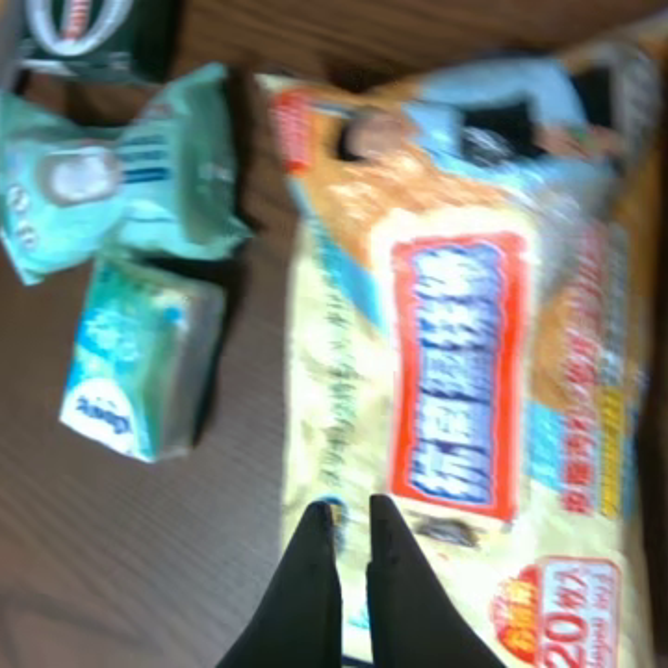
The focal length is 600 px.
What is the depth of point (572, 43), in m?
0.203
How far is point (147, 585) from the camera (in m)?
0.270
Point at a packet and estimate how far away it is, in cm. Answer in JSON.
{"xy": [475, 173], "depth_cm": 16.9}
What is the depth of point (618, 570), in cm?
17.4
